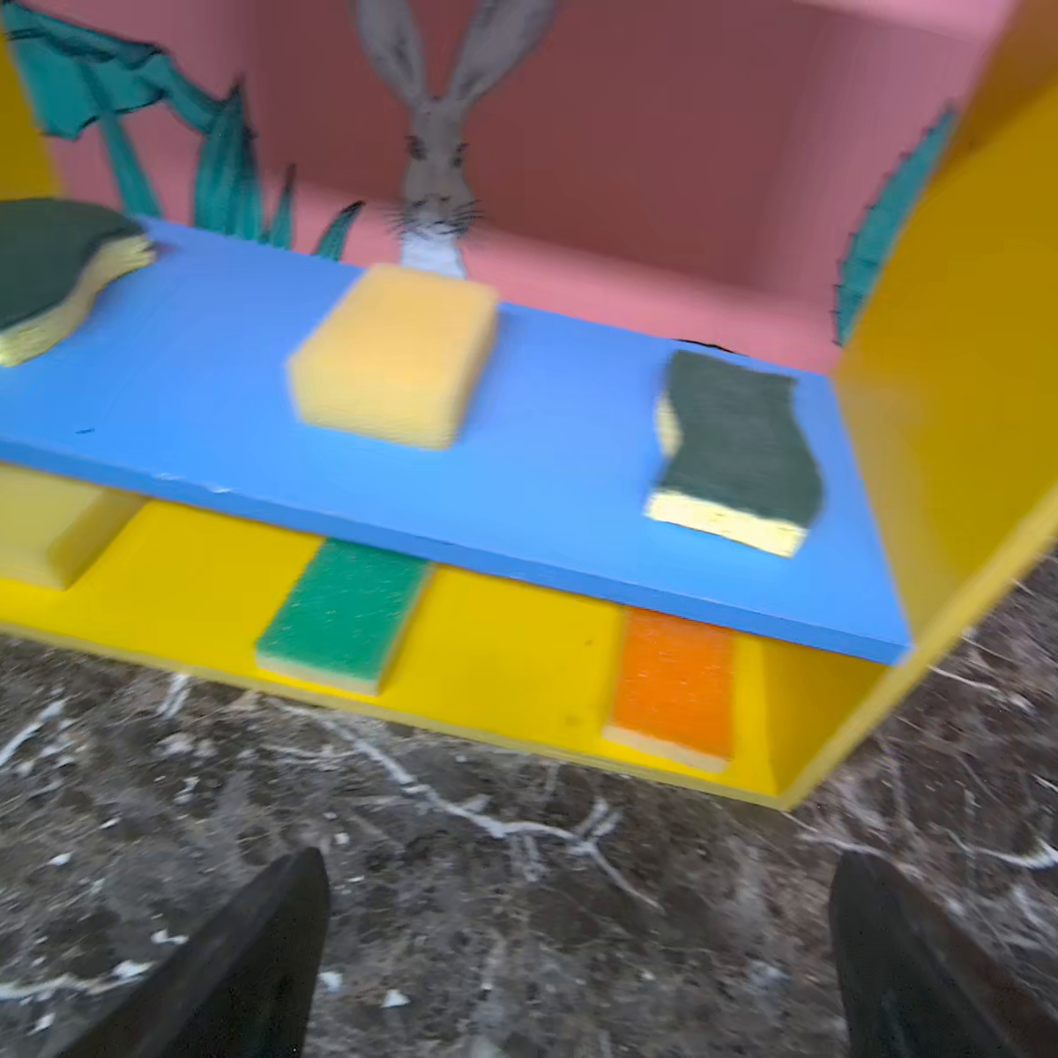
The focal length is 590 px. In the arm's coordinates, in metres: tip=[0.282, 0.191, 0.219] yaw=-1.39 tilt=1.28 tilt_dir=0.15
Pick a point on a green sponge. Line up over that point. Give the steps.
Green sponge: at (344, 622)
Where the gripper would land: below the picture
Error right in the picture ≈ -0.106 m
Error up in the picture ≈ 0.181 m
Picture right, in the arm's axes = (cos(yaw), sin(yaw)) = (cos(-1.39), sin(-1.39)) = (0.180, -0.984)
Picture up, in the arm's axes = (-sin(yaw), cos(yaw)) = (0.984, 0.180)
Move = error right × picture right + error up × picture up = -0.106 × (0.180, -0.984) + 0.181 × (0.984, 0.180) = (0.159, 0.137) m
Target = tip + move = (0.282, 0.191) + (0.159, 0.137) = (0.441, 0.328) m
Length of the move = √(0.159² + 0.137²) = 0.210 m
Lined up to begin with (within 0.02 m)? 0.210 ≥ 0.02, so no
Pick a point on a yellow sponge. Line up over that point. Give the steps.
Yellow sponge: at (394, 353)
Where the gripper would land: below the picture
Error right in the picture ≈ -0.073 m
Error up in the picture ≈ 0.211 m
Picture right, in the arm's axes = (cos(yaw), sin(yaw)) = (cos(-1.39), sin(-1.39)) = (0.180, -0.984)
Picture up, in the arm's axes = (-sin(yaw), cos(yaw)) = (0.984, 0.180)
Move = error right × picture right + error up × picture up = -0.073 × (0.180, -0.984) + 0.211 × (0.984, 0.180) = (0.194, 0.110) m
Target = tip + move = (0.282, 0.191) + (0.194, 0.110) = (0.476, 0.301) m
Length of the move = √(0.194² + 0.110²) = 0.223 m
Lined up to begin with (within 0.02 m)? 0.223 ≥ 0.02, so no
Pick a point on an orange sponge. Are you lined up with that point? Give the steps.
Orange sponge: at (670, 686)
Where the gripper would land: below the picture
Error right in the picture ≈ 0.080 m
Error up in the picture ≈ 0.161 m
Picture right, in the arm's axes = (cos(yaw), sin(yaw)) = (cos(-1.39), sin(-1.39)) = (0.180, -0.984)
Picture up, in the arm's axes = (-sin(yaw), cos(yaw)) = (0.984, 0.180)
Move = error right × picture right + error up × picture up = 0.080 × (0.180, -0.984) + 0.161 × (0.984, 0.180) = (0.173, -0.050) m
Target = tip + move = (0.282, 0.191) + (0.173, -0.050) = (0.455, 0.141) m
Length of the move = √(0.173² + (-0.050)²) = 0.180 m
Lined up (within 0.02 m)? 0.180 ≥ 0.02, so no
